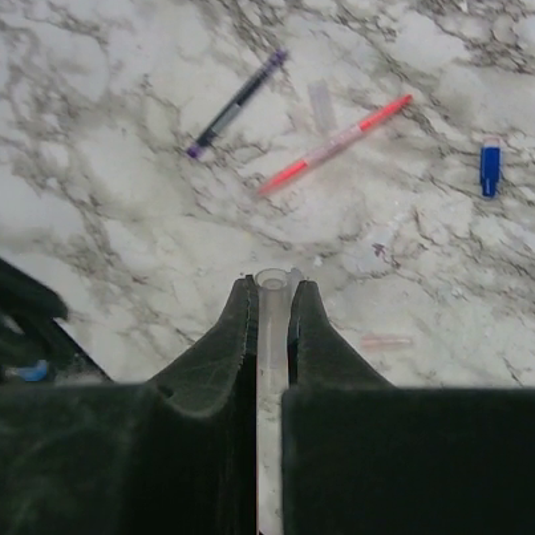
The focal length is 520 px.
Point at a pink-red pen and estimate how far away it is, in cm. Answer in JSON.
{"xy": [344, 138], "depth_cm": 39.2}
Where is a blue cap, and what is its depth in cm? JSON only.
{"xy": [491, 154], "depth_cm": 35.4}
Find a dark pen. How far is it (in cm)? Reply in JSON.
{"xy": [231, 109], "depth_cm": 42.9}
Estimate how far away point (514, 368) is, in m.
0.33
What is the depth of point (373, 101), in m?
0.40
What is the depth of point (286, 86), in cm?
42.6
